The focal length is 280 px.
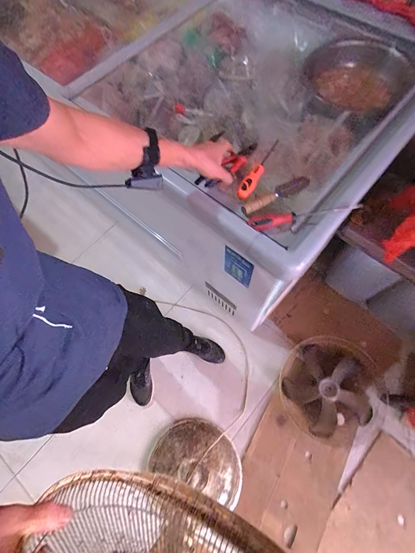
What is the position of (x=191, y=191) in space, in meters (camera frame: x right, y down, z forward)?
(-0.041, -0.211, 0.697)

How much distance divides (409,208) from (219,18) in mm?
1147

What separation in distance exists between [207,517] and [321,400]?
0.78 m

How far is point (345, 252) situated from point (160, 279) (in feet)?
2.90

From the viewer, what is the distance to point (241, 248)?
683 millimetres

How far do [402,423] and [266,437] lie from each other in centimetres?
53.7

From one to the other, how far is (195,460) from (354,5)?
1689 millimetres

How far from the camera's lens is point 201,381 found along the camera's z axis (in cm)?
127.6

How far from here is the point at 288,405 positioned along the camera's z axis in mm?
1166

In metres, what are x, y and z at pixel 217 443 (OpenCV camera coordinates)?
(0.041, 0.677, 1.127)

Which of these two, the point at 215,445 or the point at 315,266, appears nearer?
the point at 215,445

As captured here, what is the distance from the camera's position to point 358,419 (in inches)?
44.25

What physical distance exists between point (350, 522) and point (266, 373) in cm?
57.9

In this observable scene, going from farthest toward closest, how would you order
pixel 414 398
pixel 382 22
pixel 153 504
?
pixel 414 398, pixel 382 22, pixel 153 504

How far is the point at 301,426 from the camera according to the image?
114.3cm

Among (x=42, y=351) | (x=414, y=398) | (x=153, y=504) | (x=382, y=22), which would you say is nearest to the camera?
(x=42, y=351)

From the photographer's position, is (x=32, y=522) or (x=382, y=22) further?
(x=382, y=22)

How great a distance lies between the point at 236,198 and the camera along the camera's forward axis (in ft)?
2.24

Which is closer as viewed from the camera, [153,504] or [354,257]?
[153,504]

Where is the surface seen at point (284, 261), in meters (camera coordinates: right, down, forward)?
(0.164, -0.032, 0.596)

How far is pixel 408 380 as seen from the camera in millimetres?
1086

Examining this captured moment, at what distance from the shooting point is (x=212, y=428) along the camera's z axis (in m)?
1.16

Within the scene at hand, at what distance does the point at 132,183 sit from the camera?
0.54 metres
